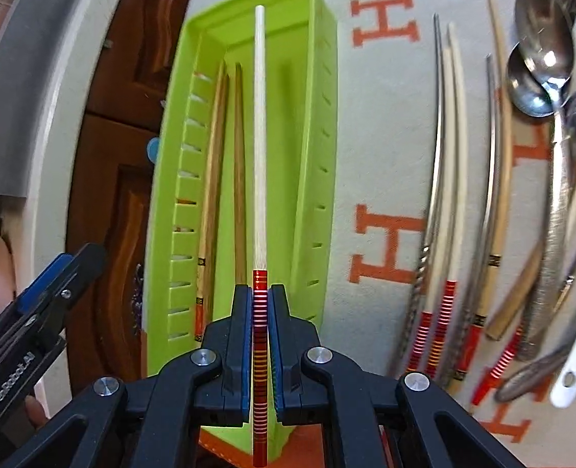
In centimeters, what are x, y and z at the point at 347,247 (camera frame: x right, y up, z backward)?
(3.5, -0.8, -18.2)

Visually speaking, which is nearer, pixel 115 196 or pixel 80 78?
pixel 80 78

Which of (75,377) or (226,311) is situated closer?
(226,311)

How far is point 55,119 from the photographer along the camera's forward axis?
9.54 inches

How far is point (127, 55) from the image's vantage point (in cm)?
31.6

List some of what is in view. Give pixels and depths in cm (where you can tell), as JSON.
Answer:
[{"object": "white chopstick", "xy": [259, 124]}, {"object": "tray", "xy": [319, 124], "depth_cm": 16.0}]

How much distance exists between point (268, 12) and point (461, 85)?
0.465 feet

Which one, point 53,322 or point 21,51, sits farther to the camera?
point 21,51

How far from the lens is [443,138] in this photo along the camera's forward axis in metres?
0.152

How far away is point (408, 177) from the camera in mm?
163

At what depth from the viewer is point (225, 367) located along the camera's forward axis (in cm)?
8.1

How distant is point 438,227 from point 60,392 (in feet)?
1.372

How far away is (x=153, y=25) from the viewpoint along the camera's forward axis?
342 millimetres

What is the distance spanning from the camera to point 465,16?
13.8cm

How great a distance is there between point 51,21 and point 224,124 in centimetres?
29.8

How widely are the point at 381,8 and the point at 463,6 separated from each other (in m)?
0.058

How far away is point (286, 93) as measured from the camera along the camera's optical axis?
20.3 cm

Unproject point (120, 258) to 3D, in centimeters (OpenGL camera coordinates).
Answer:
(-21.5, -3.4, -36.5)
